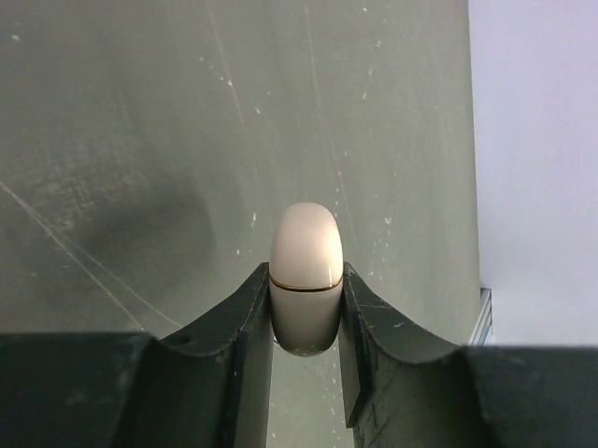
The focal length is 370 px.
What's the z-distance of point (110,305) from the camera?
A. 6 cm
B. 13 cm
B
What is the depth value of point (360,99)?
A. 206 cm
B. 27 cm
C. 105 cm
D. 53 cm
B
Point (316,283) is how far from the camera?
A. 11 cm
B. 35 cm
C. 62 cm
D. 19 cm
A
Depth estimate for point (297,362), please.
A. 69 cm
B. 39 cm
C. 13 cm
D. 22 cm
D
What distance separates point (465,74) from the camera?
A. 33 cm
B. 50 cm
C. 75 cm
B
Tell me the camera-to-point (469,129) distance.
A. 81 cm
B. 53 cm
B
